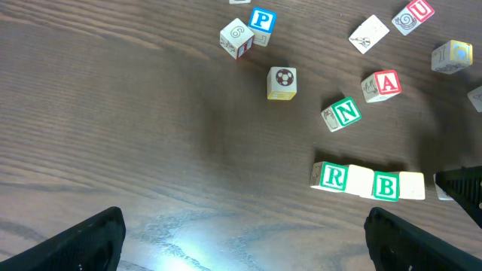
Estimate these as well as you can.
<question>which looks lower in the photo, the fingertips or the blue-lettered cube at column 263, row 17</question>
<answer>the fingertips</answer>
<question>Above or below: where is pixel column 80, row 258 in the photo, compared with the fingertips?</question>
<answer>below</answer>
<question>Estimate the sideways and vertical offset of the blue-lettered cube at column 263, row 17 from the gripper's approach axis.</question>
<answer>0.026 m right, 0.071 m up</answer>
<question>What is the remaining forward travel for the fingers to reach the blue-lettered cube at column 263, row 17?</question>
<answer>0.259 m</answer>
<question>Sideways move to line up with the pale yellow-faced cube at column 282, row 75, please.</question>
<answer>0.046 m right</answer>
